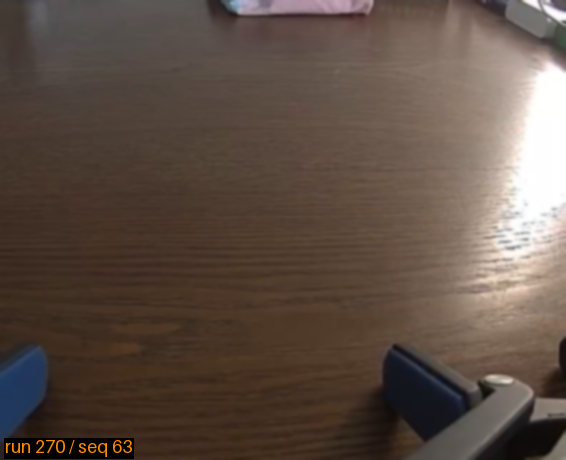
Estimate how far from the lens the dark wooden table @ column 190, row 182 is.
~9.2 inches
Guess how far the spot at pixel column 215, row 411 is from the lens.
~5.8 inches
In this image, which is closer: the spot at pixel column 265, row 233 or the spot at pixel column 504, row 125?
The spot at pixel column 265, row 233
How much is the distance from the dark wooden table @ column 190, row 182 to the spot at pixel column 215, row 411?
~4.6 inches
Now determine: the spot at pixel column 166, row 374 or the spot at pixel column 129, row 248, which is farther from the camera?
The spot at pixel column 129, row 248
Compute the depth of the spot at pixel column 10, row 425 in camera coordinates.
~4.1 inches
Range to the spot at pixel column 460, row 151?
~10.9 inches
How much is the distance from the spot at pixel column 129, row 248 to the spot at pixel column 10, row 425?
~3.9 inches
